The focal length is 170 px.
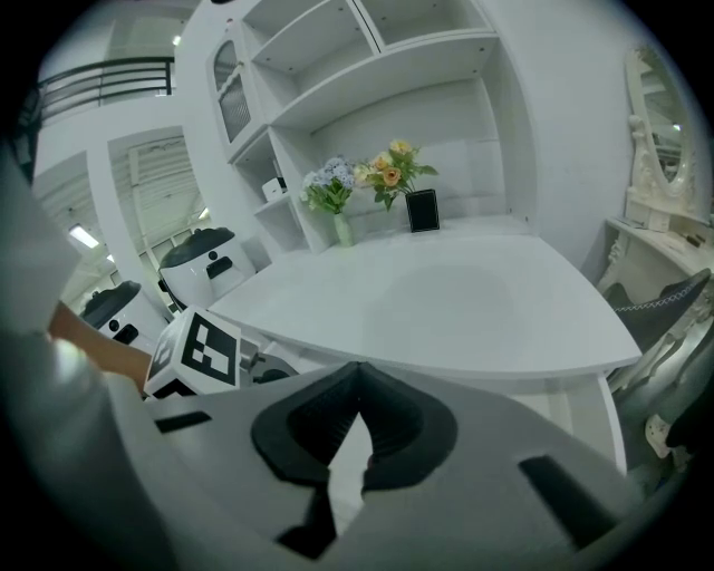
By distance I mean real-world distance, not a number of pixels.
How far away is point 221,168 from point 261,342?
4.508 ft

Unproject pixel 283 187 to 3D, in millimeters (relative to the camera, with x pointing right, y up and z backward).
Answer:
(-307, 368, -584)

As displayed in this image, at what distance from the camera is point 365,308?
26.7cm

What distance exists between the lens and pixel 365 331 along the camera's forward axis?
0.725 ft

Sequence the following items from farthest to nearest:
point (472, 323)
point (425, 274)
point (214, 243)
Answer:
1. point (214, 243)
2. point (425, 274)
3. point (472, 323)

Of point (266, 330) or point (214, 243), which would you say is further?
point (214, 243)

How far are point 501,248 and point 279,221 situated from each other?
88.4 centimetres

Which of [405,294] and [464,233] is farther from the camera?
[464,233]

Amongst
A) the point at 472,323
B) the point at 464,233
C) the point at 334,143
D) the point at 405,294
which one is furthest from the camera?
the point at 334,143

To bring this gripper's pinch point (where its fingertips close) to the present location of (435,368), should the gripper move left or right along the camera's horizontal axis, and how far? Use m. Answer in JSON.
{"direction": "right", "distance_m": 0.082}

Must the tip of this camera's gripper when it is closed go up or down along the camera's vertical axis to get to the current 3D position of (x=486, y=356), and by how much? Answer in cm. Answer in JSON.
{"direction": "down", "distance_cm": 2.4}

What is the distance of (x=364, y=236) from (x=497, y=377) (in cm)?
63.7

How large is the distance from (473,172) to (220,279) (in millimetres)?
1322

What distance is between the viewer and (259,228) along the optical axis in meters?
0.69

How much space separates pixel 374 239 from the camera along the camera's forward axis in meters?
0.61

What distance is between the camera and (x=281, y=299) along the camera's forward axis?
38.5cm

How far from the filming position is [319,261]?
22.17 inches

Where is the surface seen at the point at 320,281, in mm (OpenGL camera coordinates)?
(-101, -3, -412)

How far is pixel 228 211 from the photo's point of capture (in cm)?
111.2

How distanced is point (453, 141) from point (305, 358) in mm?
809

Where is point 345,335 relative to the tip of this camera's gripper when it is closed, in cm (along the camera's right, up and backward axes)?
(-1.5, -2.2, -11.8)

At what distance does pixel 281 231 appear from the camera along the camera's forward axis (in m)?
0.78

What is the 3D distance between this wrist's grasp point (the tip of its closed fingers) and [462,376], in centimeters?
12.2

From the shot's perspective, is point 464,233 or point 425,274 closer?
point 425,274

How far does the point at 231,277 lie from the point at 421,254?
1057 millimetres

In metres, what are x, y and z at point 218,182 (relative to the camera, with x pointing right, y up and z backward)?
(-1.140, 0.783, -0.982)

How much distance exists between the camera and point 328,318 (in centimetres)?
27.0
